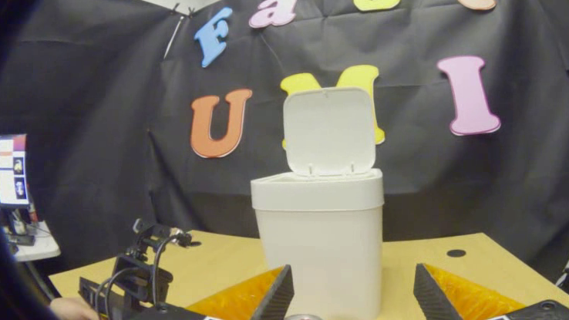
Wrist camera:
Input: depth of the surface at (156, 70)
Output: Approximately 114.2 cm
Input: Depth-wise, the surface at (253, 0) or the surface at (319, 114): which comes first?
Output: The surface at (319, 114)
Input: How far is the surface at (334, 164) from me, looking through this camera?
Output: Approximately 51.7 cm
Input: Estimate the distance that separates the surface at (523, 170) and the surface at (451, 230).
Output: Approximately 33.0 cm
